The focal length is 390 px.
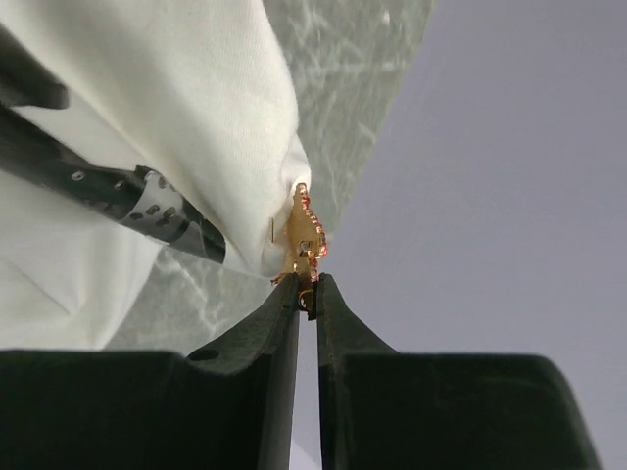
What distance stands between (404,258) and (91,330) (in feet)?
1.172

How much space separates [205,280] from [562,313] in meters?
0.368

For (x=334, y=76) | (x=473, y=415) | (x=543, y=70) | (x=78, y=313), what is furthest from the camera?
(x=543, y=70)

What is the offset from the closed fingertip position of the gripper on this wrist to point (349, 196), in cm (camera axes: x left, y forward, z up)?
(-4.3, 37.0, 6.8)

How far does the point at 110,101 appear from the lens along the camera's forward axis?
0.156 m

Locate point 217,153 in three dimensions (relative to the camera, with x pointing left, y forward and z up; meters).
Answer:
(0.040, 0.148, 0.031)

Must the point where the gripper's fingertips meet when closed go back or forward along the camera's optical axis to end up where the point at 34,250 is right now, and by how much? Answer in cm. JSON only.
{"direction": "forward", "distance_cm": 6.1}

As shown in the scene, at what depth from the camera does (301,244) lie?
136mm

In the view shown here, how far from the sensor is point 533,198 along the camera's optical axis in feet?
1.306

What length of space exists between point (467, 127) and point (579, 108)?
0.104 metres

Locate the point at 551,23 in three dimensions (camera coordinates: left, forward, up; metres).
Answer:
(-0.218, 0.361, 0.198)

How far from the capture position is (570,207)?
1.247 ft

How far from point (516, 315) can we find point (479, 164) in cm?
17.4

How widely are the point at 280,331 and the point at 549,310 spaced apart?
0.412 meters

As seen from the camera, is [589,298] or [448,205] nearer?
[589,298]

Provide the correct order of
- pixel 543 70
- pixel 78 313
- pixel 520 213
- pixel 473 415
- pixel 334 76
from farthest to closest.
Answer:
1. pixel 520 213
2. pixel 543 70
3. pixel 334 76
4. pixel 78 313
5. pixel 473 415

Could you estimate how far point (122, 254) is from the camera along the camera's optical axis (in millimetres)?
260

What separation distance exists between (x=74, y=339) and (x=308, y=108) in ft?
0.834

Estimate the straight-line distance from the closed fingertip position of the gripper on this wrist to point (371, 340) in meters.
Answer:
0.069

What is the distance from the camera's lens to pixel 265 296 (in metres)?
0.490

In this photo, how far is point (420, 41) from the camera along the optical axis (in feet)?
1.419

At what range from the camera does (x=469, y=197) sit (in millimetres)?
437

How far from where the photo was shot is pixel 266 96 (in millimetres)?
155

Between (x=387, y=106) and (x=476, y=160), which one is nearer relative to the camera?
(x=476, y=160)

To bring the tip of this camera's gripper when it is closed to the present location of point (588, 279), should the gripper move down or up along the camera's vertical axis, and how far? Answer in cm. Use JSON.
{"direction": "down", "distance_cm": 2.8}

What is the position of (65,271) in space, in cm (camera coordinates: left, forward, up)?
(15.6, 23.3, -2.4)

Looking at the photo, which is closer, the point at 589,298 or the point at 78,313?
the point at 78,313
